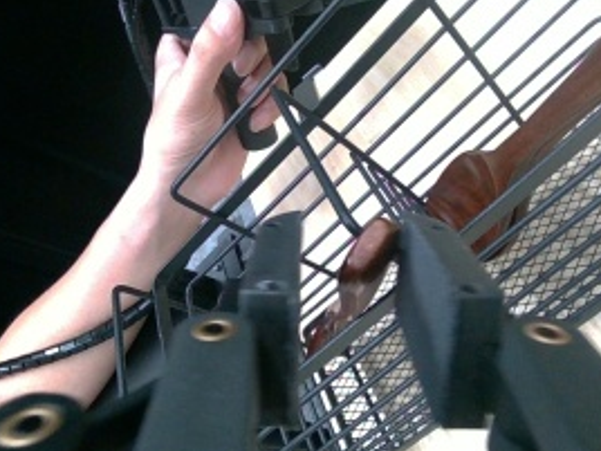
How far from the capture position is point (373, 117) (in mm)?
340

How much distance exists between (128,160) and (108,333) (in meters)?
0.92

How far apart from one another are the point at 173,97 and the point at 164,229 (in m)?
0.09

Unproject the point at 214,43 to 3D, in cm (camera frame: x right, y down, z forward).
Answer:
(-4.1, -8.5, 22.7)

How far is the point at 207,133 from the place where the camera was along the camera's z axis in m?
0.27

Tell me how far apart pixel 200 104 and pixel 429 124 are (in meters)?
0.14

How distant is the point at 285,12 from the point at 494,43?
143 millimetres

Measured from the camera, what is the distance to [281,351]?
74 millimetres

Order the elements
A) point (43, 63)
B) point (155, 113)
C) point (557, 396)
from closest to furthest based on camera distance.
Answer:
point (557, 396)
point (155, 113)
point (43, 63)

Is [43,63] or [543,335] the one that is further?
[43,63]

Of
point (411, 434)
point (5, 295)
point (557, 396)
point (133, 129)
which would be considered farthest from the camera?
point (133, 129)

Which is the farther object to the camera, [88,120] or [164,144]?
[88,120]

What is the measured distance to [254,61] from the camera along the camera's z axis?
258 millimetres

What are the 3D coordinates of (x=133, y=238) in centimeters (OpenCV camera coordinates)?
(-10.4, 0.8, 30.4)

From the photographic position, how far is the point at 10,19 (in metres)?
0.83

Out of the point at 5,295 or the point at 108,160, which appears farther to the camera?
the point at 108,160

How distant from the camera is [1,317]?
0.98 m

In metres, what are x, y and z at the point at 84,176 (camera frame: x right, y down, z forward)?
(-0.517, -0.118, 1.161)

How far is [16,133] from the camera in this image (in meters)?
1.01

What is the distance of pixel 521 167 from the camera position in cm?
14.8

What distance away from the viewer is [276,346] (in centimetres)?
7.4

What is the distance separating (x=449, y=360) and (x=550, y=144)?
0.296 feet
